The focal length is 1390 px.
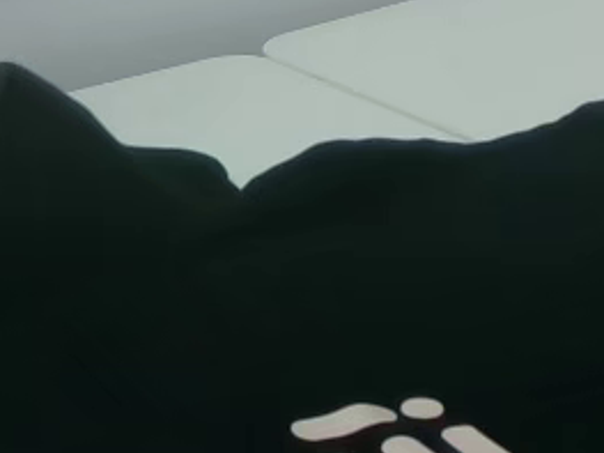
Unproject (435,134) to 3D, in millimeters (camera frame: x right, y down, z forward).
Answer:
(66, -46, 701)

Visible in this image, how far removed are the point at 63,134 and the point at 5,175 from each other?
0.116 feet

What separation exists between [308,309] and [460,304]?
0.056 metres

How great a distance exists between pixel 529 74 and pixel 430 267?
25.4cm

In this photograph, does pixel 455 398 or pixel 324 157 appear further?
pixel 324 157

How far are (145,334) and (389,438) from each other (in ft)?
0.372

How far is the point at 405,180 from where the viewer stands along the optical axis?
622mm

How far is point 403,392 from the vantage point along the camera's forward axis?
1.529ft

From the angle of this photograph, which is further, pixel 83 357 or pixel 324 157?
pixel 324 157

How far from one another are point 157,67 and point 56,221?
1.180 feet

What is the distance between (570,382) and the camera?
465 mm

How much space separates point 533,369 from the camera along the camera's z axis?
1.556 ft

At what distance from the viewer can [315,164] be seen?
0.628 metres

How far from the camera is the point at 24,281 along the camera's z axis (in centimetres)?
54.0

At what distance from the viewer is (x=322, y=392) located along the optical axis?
0.469m

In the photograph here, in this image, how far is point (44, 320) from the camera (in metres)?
0.520

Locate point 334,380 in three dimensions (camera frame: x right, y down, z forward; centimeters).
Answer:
(1.1, 5.3, 47.5)

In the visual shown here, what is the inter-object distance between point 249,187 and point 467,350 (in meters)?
0.166

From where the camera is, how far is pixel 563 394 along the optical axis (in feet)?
1.505

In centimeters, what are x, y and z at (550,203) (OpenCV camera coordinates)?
(10.5, -1.0, 60.1)
